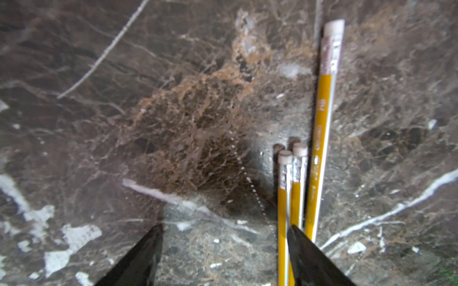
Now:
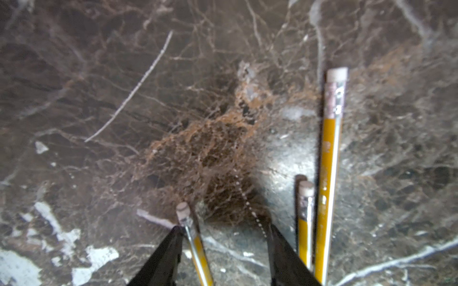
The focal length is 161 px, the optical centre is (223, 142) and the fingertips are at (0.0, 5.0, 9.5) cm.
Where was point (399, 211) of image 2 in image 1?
[379, 172]
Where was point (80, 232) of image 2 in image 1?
[54, 208]
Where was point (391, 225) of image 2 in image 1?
[371, 185]
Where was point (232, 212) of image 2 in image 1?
[227, 178]
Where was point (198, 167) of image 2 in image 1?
[192, 129]
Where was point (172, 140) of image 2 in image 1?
[163, 98]
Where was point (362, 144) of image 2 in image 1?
[351, 105]
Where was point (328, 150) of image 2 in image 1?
[323, 108]
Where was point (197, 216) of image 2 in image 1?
[190, 184]
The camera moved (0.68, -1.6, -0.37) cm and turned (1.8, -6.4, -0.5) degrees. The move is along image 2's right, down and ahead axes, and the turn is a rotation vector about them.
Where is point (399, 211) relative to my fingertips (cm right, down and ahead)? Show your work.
Match in image 1: (379, 172)
Lens distortion: small
Without the rotation = (379, 172) rotated by (-1.8, 6.4, 0.5) degrees = (419, 183)
Parallax in y = 183 - 211 = -28 px
Pixels from centre = 183 - 142 = 41 px
Depth = (focal length * move down - pixels from centre * move ahead) / parallax = (161 * (-1.6) - 41 * (-0.37)) / (-28) = (-257.6 - (-15.17)) / (-28) = -242.43 / (-28) = 8.7 cm
Right of the camera: about 9.5 cm
Down from the camera: about 3.5 cm
Offset = (right, down, depth) - fingertips = (9.5, 3.5, 8.7) - (0.0, 5.0, 9.5) = (9.5, -1.5, -0.8) cm
Between the fingers? no
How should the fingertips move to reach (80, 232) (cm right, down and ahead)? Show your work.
Match in image 1: (54, 208)
Lens distortion: small, but non-square pixels can throw off triangulation
Estimated depth: about 9.8 cm
Right of the camera: about -8.8 cm
Down from the camera: about 5.1 cm
Offset = (right, down, depth) - fingertips = (-8.8, 5.1, 9.8) - (0.0, 5.0, 9.5) = (-8.8, 0.1, 0.3) cm
Between the fingers? no
